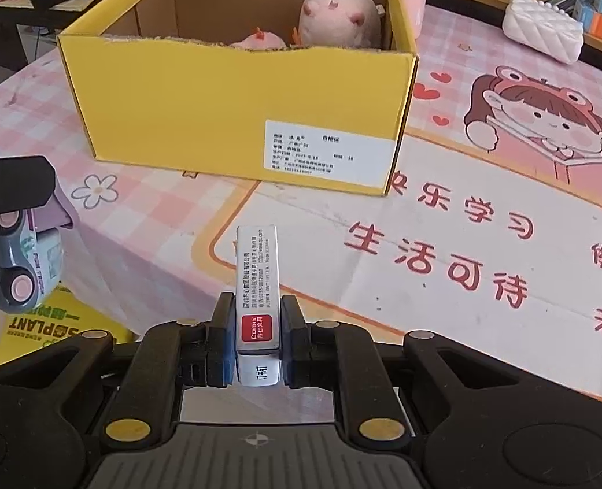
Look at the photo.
1. Which is the more faraway one, the slim silver-and-red packet at (256, 281) or the point at (231, 247)? Answer in a sentence.
Of the pair the slim silver-and-red packet at (256, 281) and the point at (231, 247), the one farther out is the point at (231, 247).
2. Which is the more faraway one, the point at (317, 55) or the point at (521, 195)? Answer in a sentence.
Of the pair the point at (317, 55) and the point at (521, 195), the one farther out is the point at (521, 195).
3. Which is the more faraway one, the point at (438, 5) or the point at (453, 255)? Answer in a sentence.
Of the pair the point at (438, 5) and the point at (453, 255), the one farther out is the point at (438, 5).
4. Which is the more faraway one, the point at (325, 206) or the point at (191, 378)? Answer in a sentence.
Of the pair the point at (325, 206) and the point at (191, 378), the one farther out is the point at (325, 206).
5. How far is the point at (231, 247) from the slim silver-and-red packet at (256, 281), in mm? Answer in a sentence.
The real-world distance between the point at (231, 247) and the slim silver-and-red packet at (256, 281) is approximately 151 mm.
